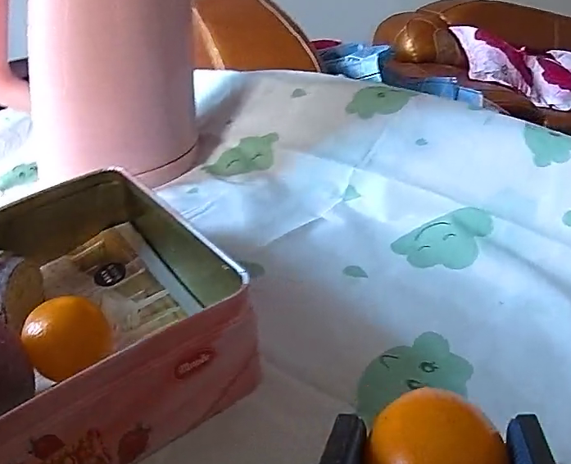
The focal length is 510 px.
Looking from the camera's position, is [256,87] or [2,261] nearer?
[2,261]

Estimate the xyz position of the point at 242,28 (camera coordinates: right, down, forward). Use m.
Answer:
(-0.141, -0.543, 1.282)

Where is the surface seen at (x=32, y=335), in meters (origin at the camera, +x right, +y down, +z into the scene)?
(-0.106, 0.037, 0.185)

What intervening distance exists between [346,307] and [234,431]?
8.9 cm

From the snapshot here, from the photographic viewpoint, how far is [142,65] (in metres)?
0.329

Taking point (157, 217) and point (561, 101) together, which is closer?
point (157, 217)

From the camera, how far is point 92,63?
1.036 ft

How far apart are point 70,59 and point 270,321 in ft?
0.765

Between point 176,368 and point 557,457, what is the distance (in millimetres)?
147

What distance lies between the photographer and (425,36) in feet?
7.538

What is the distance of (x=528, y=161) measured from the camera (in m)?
0.304

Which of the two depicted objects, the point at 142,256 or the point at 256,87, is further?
the point at 256,87

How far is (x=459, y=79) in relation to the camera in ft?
6.686

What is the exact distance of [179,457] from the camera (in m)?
0.170

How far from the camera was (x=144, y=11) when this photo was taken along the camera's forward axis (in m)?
0.312

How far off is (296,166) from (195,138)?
9.2cm

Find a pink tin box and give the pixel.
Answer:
(100, 440)

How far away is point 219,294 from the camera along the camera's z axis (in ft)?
0.711
